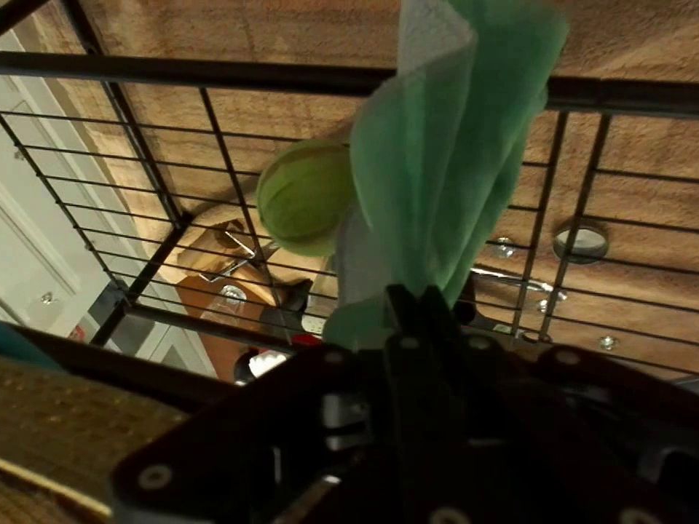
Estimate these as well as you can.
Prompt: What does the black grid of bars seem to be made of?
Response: It seems to be made of metal wire.

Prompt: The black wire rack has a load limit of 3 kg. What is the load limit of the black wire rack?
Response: 3 kg

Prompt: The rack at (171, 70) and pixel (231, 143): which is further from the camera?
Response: Pixel (231, 143).

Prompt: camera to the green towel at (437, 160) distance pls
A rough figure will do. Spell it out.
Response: Sixteen centimetres.

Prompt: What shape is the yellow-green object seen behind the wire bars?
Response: Rounded, like an oval

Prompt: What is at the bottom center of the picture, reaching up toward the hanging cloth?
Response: It is a black robotic gripper.

